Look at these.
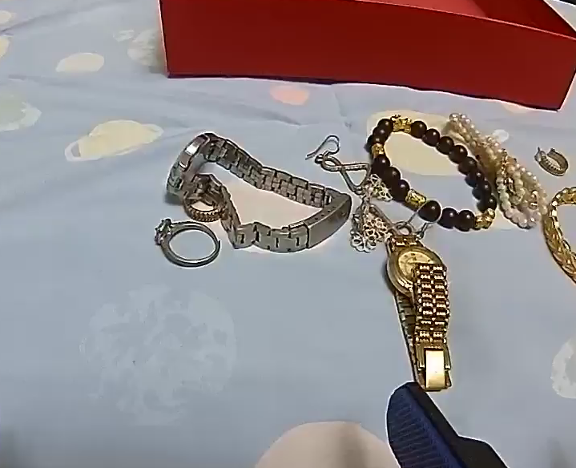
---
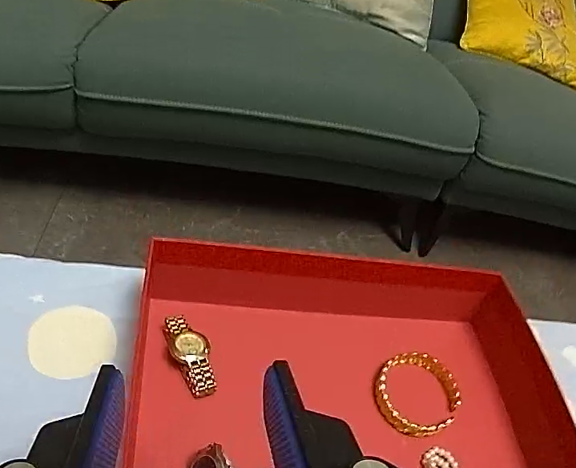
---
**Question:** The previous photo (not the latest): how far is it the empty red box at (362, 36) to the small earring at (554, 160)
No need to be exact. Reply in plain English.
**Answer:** The estimated distance from the small earring at (554, 160) to the empty red box at (362, 36) is 12 centimetres.

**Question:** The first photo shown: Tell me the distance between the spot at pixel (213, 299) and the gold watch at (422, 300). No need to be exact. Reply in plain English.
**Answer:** A straight line from the spot at pixel (213, 299) to the gold watch at (422, 300) would be 7 centimetres long.

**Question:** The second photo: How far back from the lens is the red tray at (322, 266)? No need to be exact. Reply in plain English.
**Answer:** Looking through the camera, the red tray at (322, 266) is about 30 centimetres away.

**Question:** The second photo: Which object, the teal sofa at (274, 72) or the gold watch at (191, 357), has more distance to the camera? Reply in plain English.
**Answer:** Between the teal sofa at (274, 72) and the gold watch at (191, 357), the greater distance from the camera belongs to the teal sofa.

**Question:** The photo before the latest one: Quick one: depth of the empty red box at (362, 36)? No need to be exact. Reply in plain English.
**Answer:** In camera coordinates, the empty red box at (362, 36) has a depth of 24 centimetres.

